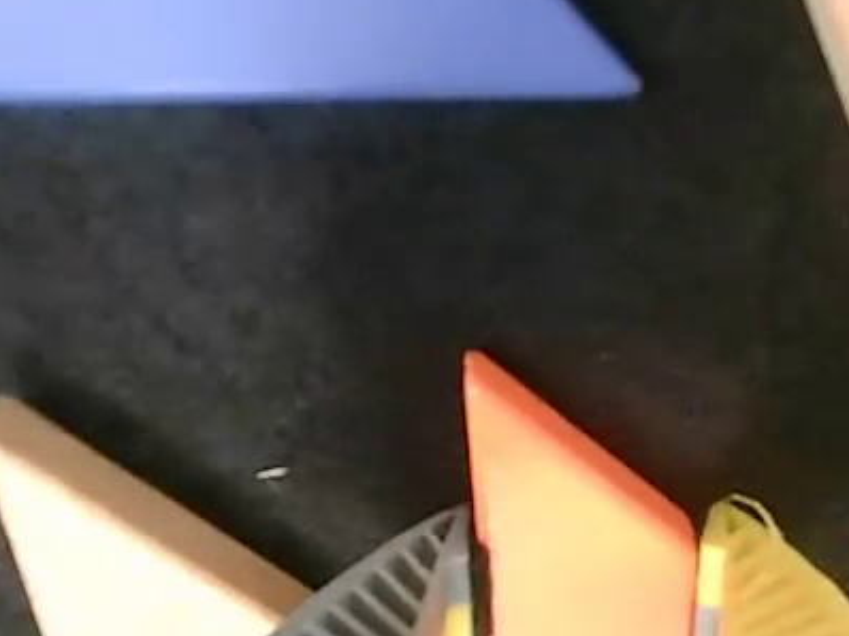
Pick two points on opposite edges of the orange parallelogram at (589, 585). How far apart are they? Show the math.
Actual span ~ 2.4 cm
Endpoints: (487, 594), (696, 577)
Span in the image = sqrt((696 - 487)**2 + (594 - 577)**2) = 210 px
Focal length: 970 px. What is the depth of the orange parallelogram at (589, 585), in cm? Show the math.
Depth = focal length * actual span / span in the image = 970 * 2.4 / 210 = 11.1 cm
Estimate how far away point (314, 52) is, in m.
0.080
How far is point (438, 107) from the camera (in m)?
0.089
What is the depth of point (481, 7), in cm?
7.9
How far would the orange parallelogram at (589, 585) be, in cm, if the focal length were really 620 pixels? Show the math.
Depth = focal length * actual span / span in the image = 620 * 2.4 / 210 = 7.1 cm
